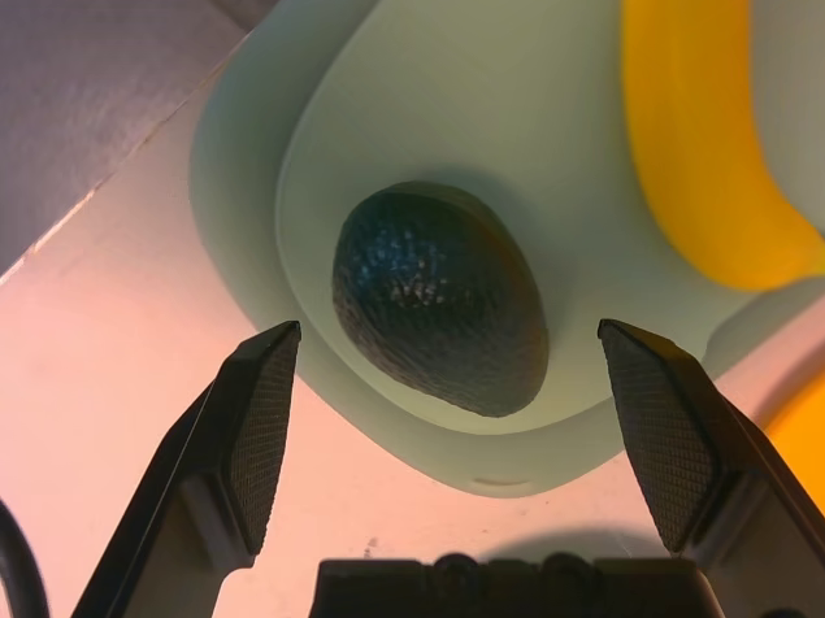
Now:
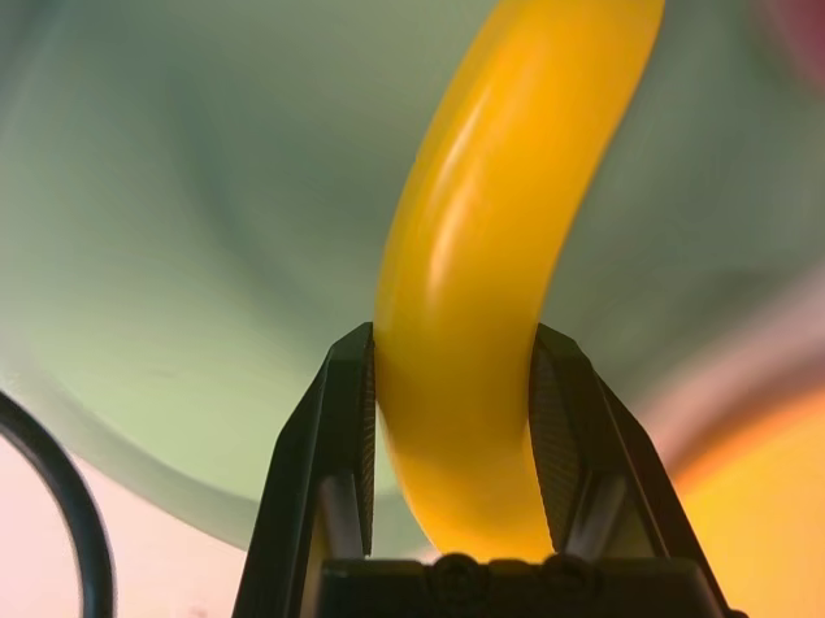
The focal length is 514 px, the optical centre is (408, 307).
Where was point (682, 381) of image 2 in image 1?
[801, 331]
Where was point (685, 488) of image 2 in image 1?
[802, 425]
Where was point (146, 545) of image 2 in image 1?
[339, 504]
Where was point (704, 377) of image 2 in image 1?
[818, 328]
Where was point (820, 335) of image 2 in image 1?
out of view
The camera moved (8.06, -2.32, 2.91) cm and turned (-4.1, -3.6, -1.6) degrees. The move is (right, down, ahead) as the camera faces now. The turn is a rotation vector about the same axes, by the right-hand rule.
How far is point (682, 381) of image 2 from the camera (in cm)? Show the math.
Same point in image 1: (801, 331)
Lens distortion: small
Corrected for the turn = (801, 331) rotated by (4.1, 3.6, 1.6) degrees = (854, 306)
Shift in x = 854 - 682 = 172 px
Pixels from centre = 854 - 408 = 446 px
Depth = (focal length · move right - pixels from centre · move ahead) / shift = (514 · 8.06 - 446 · 2.91) / 172 = (4142.84 - 1297.86) / 172 = 2844.98 / 172 = 16.5 cm
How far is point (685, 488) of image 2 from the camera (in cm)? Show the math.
Same point in image 1: (802, 425)
Lens distortion: small
Corrected for the turn = (802, 425) rotated by (4.1, 3.6, 1.6) degrees = (846, 404)
Shift in x = 846 - 685 = 161 px
Pixels from centre = 846 - 408 = 438 px
Depth = (focal length · move right - pixels from centre · move ahead) / shift = (514 · 8.06 - 438 · 2.91) / 161 = (4142.84 - 1274.58) / 161 = 2868.26 / 161 = 17.8 cm
